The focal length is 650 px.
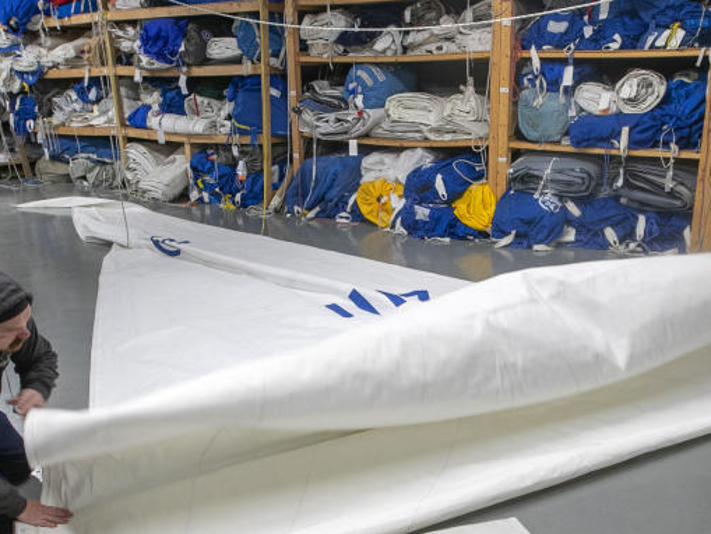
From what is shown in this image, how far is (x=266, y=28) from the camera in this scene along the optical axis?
5.25 metres

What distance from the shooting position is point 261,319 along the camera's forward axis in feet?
10.3

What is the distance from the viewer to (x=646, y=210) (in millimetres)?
4041

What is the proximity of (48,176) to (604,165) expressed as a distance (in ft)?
21.5

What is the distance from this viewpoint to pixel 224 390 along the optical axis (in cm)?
162

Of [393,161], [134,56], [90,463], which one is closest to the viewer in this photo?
[90,463]

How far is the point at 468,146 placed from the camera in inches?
186

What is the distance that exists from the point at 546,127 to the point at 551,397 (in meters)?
2.75

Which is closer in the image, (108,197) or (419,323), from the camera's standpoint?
(419,323)

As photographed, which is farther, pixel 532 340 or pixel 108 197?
pixel 108 197

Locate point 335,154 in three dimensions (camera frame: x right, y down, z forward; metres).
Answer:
(-0.15, -0.95, 5.51)

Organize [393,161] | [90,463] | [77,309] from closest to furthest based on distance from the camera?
[90,463] < [77,309] < [393,161]

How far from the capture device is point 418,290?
3385 mm

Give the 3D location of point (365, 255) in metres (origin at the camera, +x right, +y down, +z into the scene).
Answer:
(0.08, -0.08, 4.31)

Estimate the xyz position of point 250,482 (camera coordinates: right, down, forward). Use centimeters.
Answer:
(-29, 60, 183)

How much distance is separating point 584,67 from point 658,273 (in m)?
2.47

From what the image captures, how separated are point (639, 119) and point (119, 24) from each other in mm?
4987

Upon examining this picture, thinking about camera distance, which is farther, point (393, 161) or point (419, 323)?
point (393, 161)

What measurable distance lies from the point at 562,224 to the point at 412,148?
137 centimetres

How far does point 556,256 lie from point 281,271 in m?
1.75

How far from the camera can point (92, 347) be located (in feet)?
9.76

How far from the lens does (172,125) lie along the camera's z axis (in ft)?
20.2

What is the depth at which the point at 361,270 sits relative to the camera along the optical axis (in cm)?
379
